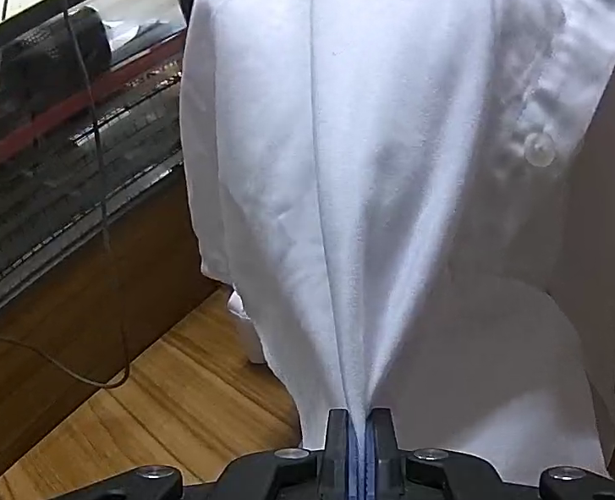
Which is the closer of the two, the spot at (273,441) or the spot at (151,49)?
The spot at (273,441).
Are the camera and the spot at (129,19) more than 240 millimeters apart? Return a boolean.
True
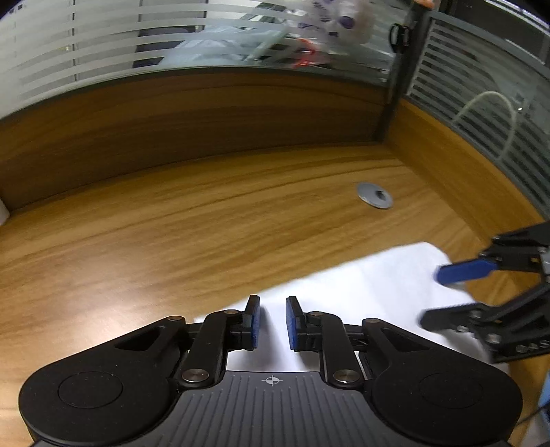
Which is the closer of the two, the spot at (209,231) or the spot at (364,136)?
The spot at (209,231).
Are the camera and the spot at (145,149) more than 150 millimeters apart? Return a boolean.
True
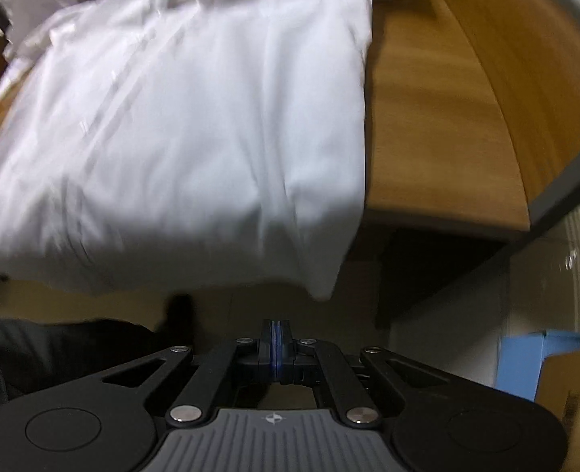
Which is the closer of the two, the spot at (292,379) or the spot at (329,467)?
The spot at (329,467).
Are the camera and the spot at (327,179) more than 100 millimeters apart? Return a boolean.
True
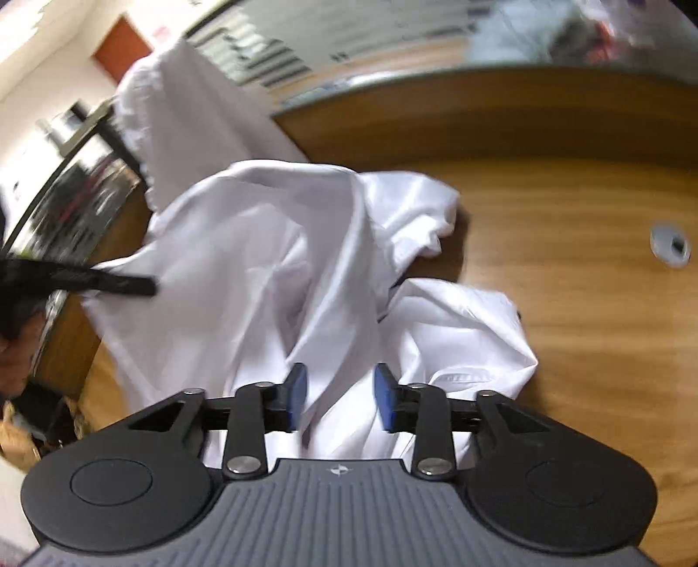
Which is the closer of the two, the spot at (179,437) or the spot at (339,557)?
The spot at (339,557).
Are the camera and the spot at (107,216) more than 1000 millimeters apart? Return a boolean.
False
